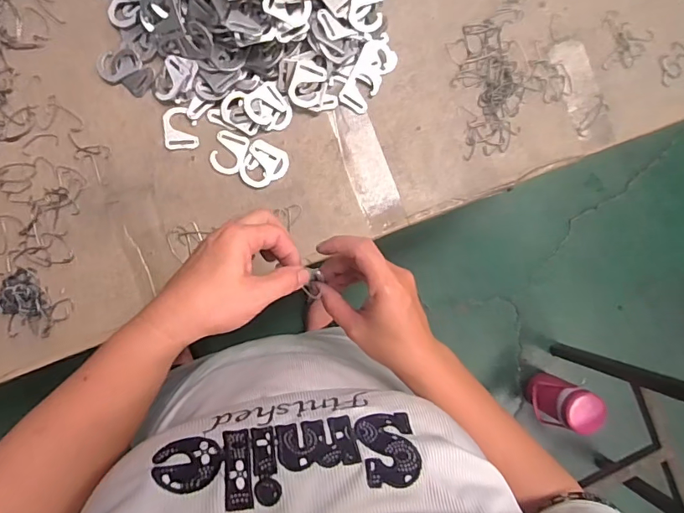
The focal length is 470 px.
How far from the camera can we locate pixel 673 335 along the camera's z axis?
142.1 centimetres

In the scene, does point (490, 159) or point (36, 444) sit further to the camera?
point (490, 159)

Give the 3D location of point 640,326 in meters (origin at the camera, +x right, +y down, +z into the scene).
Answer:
(0.899, 0.211, 1.423)

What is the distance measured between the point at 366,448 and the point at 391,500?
3.2 cm

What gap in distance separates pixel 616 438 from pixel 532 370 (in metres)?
0.277

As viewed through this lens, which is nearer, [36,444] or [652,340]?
[36,444]

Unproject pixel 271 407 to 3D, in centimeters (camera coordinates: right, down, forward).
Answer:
(-4.8, 10.3, 32.2)

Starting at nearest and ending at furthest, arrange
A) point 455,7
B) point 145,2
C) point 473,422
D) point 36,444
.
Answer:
point 36,444, point 473,422, point 145,2, point 455,7

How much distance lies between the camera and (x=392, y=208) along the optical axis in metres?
0.531

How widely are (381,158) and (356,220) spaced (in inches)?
3.00

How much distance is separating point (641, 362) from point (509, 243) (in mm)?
541

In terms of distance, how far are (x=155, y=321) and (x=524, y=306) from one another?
4.240 feet

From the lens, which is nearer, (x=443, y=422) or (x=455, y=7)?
(x=443, y=422)

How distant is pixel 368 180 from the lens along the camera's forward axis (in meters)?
0.528

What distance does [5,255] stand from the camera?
47.7 cm

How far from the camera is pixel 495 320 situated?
1341 millimetres

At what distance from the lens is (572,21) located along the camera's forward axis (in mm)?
560

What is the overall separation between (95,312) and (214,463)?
0.292 m

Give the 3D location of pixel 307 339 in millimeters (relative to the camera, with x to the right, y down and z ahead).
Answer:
(-36, 86, 488)

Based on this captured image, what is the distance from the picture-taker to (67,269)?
48.7 cm

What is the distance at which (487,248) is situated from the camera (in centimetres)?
140.5

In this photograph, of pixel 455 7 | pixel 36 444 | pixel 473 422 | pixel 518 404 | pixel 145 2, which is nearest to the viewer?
pixel 36 444

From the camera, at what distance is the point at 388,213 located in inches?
20.89
